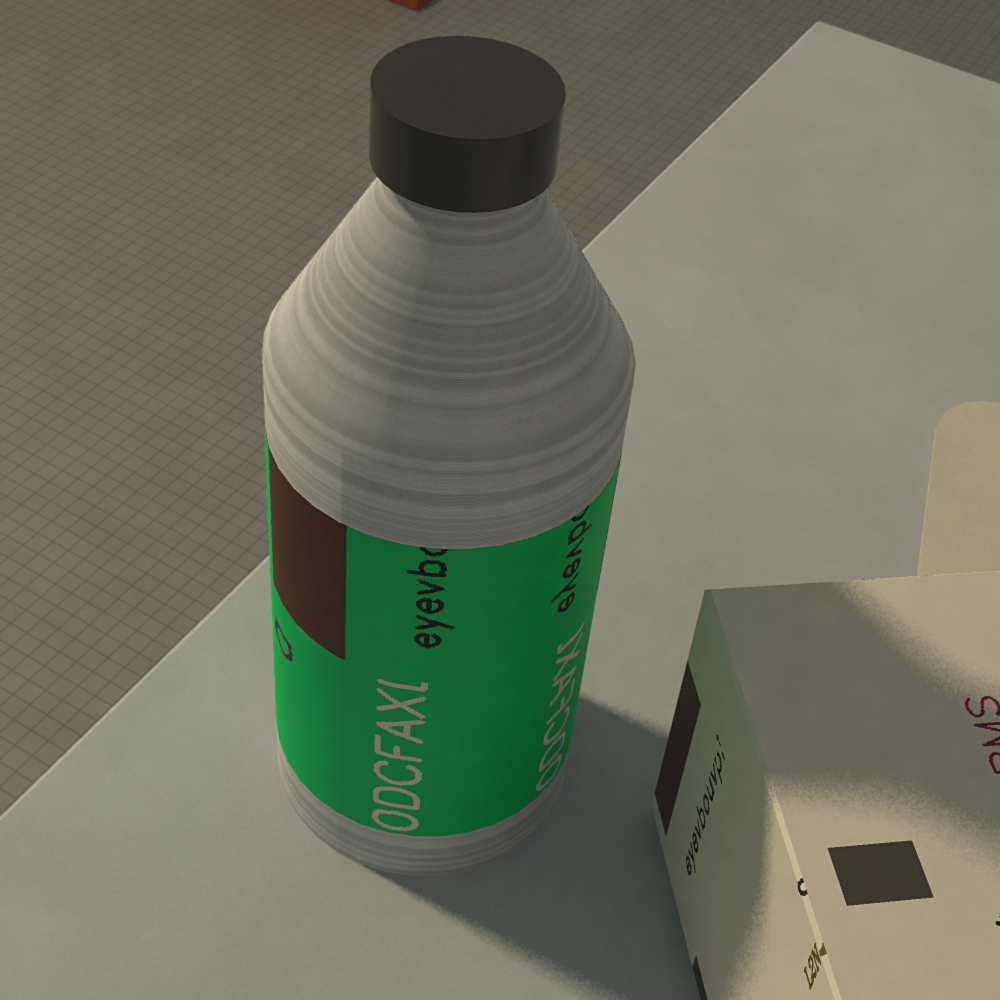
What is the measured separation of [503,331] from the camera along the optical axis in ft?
0.84

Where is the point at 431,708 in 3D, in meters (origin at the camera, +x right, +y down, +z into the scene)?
(-0.013, 0.039, 0.302)

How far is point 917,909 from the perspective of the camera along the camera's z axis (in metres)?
0.26

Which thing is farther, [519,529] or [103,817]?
[103,817]

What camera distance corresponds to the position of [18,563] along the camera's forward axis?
1505mm

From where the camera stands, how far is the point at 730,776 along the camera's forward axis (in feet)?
0.97

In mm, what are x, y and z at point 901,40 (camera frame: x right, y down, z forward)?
(587, -671, 2347)

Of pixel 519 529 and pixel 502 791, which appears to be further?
pixel 502 791

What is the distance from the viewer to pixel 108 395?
1678 mm

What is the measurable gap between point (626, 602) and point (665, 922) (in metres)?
0.09

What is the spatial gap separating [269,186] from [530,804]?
171.1 centimetres

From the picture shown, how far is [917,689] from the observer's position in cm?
29.2

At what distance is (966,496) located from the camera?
0.44 m

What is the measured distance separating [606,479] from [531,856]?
10.4 centimetres

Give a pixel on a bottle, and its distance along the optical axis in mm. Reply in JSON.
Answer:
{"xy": [441, 473], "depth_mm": 259}

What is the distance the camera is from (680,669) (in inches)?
15.32

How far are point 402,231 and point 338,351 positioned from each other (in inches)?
0.90

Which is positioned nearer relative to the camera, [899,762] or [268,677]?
[899,762]
